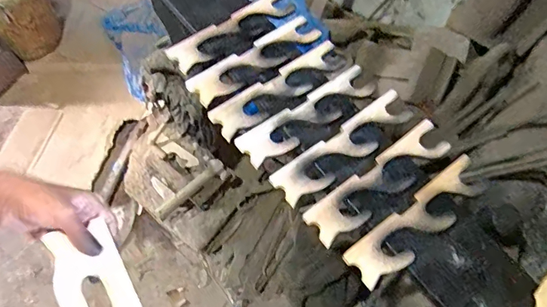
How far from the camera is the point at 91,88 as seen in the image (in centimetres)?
175.7

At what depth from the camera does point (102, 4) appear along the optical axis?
1817 mm

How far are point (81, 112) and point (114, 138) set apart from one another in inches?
8.04

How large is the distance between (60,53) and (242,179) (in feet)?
3.17

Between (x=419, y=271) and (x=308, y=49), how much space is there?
48.4cm

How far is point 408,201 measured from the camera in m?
0.73

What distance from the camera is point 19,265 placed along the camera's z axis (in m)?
1.36

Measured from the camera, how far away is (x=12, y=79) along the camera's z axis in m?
1.70

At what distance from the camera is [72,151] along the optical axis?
5.111 ft

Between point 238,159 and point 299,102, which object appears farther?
point 238,159

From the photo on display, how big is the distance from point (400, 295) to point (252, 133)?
42.3 centimetres

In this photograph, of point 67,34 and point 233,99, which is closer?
point 233,99

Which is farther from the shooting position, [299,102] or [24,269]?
[24,269]

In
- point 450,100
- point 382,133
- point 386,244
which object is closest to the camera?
point 386,244

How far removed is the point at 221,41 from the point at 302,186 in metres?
0.35

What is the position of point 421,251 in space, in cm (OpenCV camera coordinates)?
(24.0, 15.9, 69.0)

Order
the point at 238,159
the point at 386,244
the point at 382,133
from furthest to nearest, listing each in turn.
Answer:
the point at 238,159
the point at 382,133
the point at 386,244

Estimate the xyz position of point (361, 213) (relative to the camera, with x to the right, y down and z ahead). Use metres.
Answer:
(0.147, 0.101, 0.711)

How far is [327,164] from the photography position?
750mm

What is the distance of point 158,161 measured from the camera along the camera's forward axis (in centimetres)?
143.8

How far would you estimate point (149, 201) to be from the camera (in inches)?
56.76

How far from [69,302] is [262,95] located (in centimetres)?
50.6

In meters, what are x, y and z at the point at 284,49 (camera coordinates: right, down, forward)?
(0.023, -0.214, 0.872)
